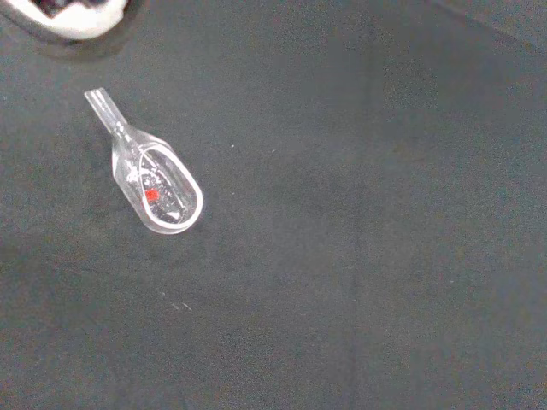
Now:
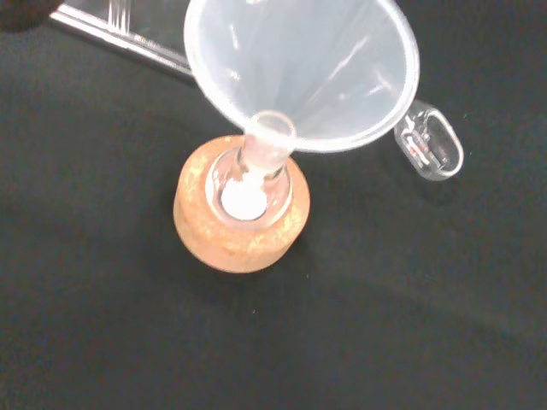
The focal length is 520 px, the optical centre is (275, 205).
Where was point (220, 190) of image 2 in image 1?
out of view
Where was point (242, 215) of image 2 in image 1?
out of view
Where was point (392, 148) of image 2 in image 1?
[114, 195]
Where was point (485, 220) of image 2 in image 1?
[238, 282]
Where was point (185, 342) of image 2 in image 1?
out of view
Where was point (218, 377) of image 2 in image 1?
out of view
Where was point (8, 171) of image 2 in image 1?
out of view
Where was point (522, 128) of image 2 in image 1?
[308, 157]
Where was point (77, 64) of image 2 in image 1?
out of view
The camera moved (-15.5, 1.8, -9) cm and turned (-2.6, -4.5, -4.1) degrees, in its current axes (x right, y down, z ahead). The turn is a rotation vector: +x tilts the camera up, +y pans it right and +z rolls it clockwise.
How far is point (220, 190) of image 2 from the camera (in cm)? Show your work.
Match in image 1: out of view, so can't triangulate
Depth by eye ~ 29.5 cm
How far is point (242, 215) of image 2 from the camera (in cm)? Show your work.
Match in image 1: out of view, so can't triangulate
Depth by eye ~ 29.7 cm
